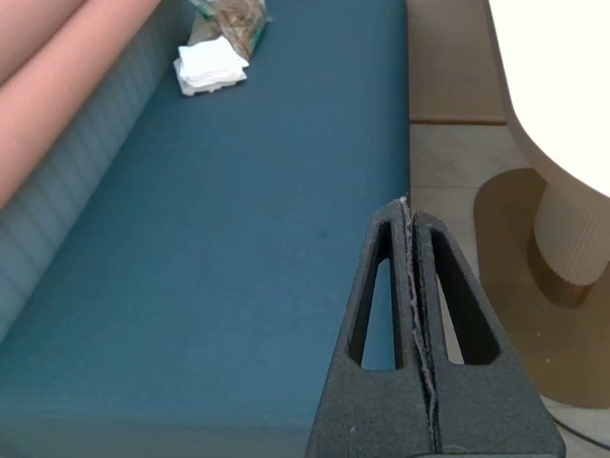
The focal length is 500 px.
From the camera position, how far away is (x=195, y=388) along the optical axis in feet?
1.970

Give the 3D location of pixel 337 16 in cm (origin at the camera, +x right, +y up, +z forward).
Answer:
(8.4, 52.5, 123.8)

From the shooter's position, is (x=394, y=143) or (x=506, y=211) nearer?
(x=394, y=143)

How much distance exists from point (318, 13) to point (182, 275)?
0.838 metres

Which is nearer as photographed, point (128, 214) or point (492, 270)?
point (128, 214)

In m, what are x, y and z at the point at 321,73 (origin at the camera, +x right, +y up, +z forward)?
(0.038, 0.327, 1.060)

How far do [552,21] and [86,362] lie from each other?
0.676m

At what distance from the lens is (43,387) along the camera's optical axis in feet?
2.072

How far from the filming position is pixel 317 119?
94.6cm

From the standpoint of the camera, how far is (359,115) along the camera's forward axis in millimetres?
941

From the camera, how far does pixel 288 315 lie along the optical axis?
25.62 inches

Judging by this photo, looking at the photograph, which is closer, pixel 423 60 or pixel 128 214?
pixel 128 214

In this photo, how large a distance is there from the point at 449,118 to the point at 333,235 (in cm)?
111.7

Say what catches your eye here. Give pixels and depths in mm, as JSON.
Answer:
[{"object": "blue bench seat", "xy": [236, 212], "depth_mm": 795}]

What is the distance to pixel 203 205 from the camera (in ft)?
2.675

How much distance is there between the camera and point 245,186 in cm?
83.4

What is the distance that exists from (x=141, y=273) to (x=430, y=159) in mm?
1067

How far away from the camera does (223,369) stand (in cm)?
61.0
